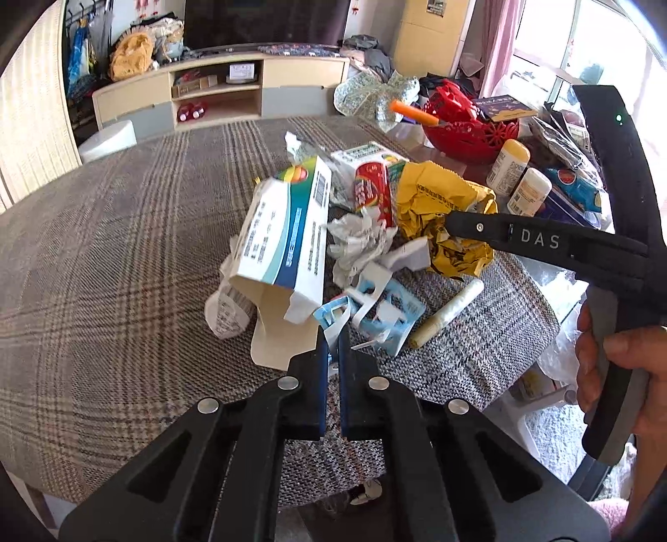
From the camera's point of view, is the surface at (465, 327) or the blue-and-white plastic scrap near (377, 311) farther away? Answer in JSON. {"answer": "surface at (465, 327)"}
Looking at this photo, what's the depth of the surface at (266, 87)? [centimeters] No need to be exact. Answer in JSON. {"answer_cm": 110}
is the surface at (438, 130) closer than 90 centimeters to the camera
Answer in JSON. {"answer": true}
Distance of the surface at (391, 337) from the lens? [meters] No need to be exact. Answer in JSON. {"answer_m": 0.16}
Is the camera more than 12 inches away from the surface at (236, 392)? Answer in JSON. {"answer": false}
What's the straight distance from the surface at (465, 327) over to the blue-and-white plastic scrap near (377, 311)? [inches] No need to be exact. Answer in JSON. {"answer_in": 4}
